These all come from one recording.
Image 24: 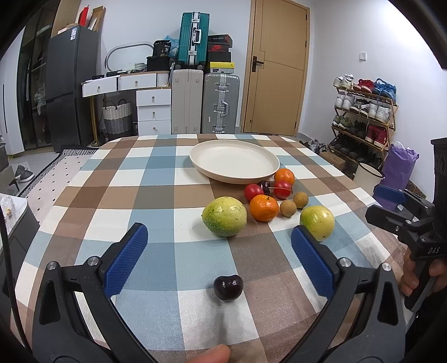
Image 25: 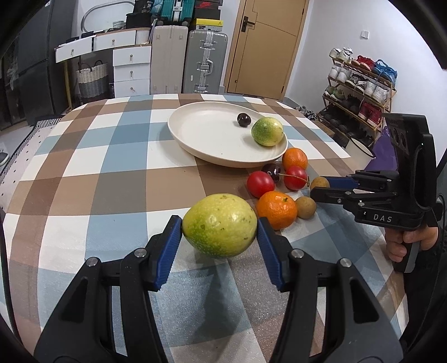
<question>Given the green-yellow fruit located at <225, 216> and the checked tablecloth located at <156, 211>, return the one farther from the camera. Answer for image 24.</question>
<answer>The checked tablecloth</answer>
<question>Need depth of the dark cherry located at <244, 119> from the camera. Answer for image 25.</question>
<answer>About 0.353 meters</answer>
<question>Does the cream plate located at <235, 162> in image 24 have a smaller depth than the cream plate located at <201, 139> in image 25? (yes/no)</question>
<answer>No</answer>
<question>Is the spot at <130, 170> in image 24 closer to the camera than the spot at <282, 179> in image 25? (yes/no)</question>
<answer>No</answer>
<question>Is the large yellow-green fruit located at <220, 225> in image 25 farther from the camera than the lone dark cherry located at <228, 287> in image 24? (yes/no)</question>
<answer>No</answer>
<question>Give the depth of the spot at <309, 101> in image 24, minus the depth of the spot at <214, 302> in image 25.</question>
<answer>2.212 meters</answer>
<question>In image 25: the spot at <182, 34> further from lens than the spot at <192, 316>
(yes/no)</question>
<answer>Yes</answer>
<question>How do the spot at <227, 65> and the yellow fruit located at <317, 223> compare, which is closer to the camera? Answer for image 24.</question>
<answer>The yellow fruit located at <317, 223></answer>
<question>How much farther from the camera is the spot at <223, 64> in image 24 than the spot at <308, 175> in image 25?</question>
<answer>1.292 meters</answer>
